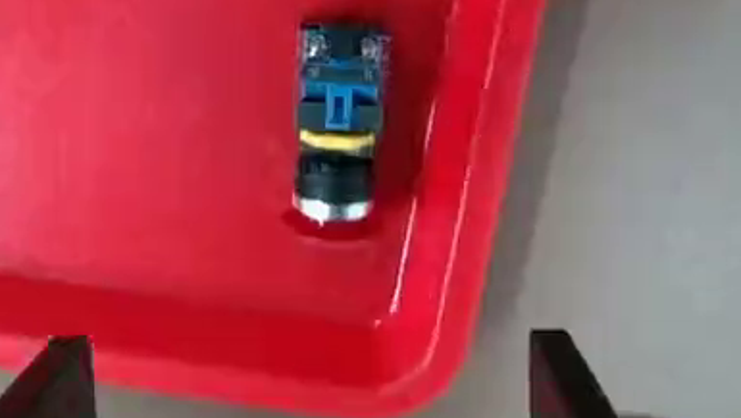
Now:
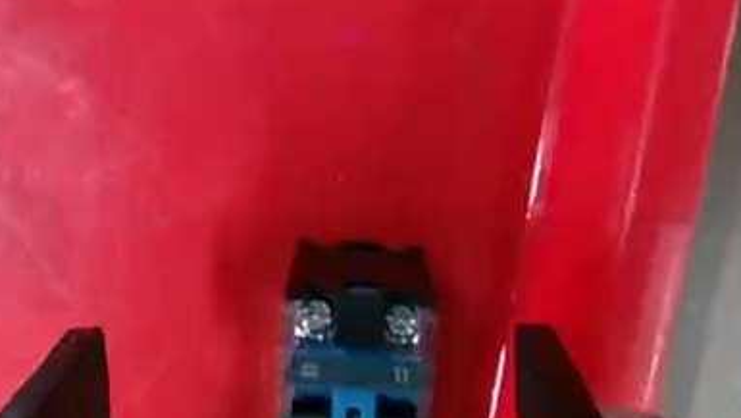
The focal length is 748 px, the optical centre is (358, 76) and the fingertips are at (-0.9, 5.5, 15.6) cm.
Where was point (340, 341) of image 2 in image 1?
[331, 56]
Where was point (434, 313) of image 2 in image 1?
[388, 43]
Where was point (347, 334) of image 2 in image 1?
[336, 53]
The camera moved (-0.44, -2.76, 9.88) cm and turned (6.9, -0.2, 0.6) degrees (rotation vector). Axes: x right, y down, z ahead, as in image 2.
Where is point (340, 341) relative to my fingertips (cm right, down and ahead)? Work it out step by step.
In image 1: (331, 56)
Lens distortion: small
With the camera's turn undone = (331, 56) rotated by (-6.9, 0.2, -0.6) degrees = (334, 147)
Disparity in y = 147 - 341 = -194 px
Pixels from centre = 147 - 76 = 71 px
Depth = (focal length * move down - pixels from centre * move ahead) / disparity = (748 * (-2.76) - 71 * 9.88) / (-194) = (-2064.48 - 701.48) / (-194) = -2765.96 / (-194) = 14.3 cm
Right of the camera = (x - centre x) * depth / focal length = (340 - 358) * 14.3 / 748 = -0.3 cm
Down from the camera = (y - centre y) * depth / focal length = (341 - 76) * 14.3 / 748 = 5.1 cm
Offset = (right, down, depth) - fingertips = (-0.3, 5.1, 14.3) - (-0.9, 5.5, 15.6) = (0.6, -0.4, -1.3) cm
If I closed now, would that point be between the fingertips? yes
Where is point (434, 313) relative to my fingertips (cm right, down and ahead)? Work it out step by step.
In image 1: (388, 43)
Lens distortion: small
With the camera's turn undone = (388, 43) rotated by (-6.9, 0.2, -0.6) degrees = (391, 133)
Disparity in y = 133 - 313 = -180 px
Pixels from centre = 133 - 76 = 57 px
Depth = (focal length * move down - pixels from centre * move ahead) / disparity = (748 * (-2.76) - 57 * 9.88) / (-180) = (-2064.48 - 563.16) / (-180) = -2627.64 / (-180) = 14.6 cm
Right of the camera = (x - centre x) * depth / focal length = (434 - 358) * 14.6 / 748 = 1.5 cm
Down from the camera = (y - centre y) * depth / focal length = (313 - 76) * 14.6 / 748 = 4.6 cm
Offset = (right, down, depth) - fingertips = (1.5, 4.6, 14.6) - (-0.9, 5.5, 15.6) = (2.4, -0.9, -1.0) cm
If I closed now, would that point be between the fingertips? maybe
